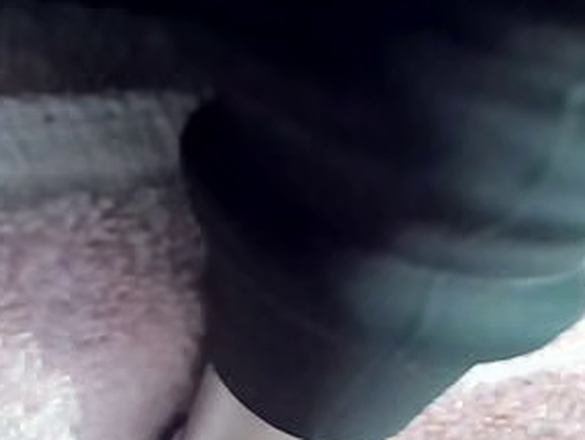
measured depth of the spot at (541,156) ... 2.6 in
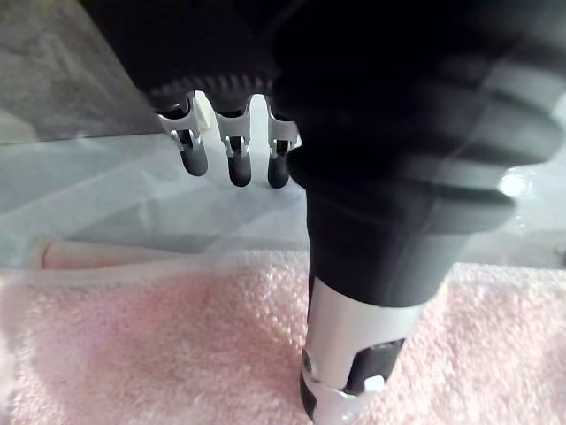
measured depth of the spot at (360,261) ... 2.6 in
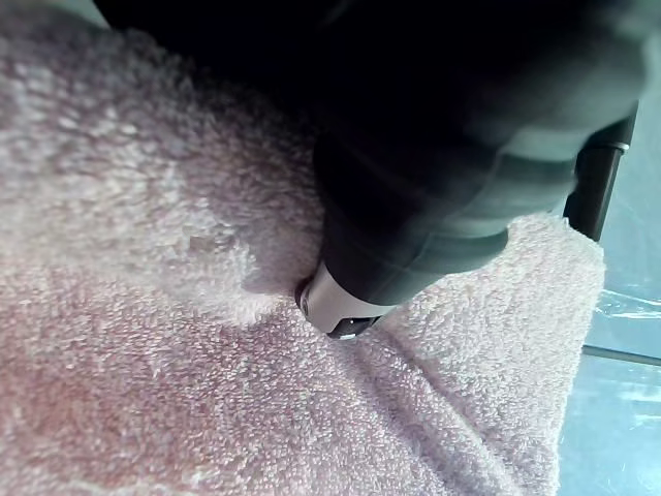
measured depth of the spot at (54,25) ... 3.0 in
